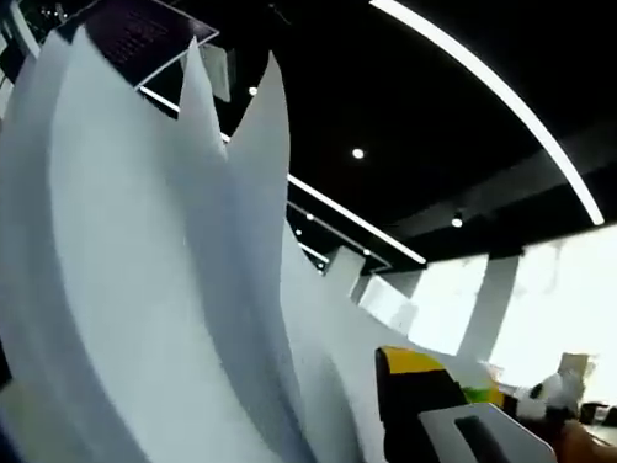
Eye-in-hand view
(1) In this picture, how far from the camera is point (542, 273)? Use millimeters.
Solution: 2075 millimeters
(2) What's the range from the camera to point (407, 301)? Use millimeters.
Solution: 2346 millimeters
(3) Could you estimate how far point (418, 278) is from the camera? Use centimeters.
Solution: 492.2 centimeters
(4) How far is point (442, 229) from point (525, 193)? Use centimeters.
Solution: 163.3 centimeters
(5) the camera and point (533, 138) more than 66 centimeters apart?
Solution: yes
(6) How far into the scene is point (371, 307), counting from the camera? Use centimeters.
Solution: 206.7 centimeters
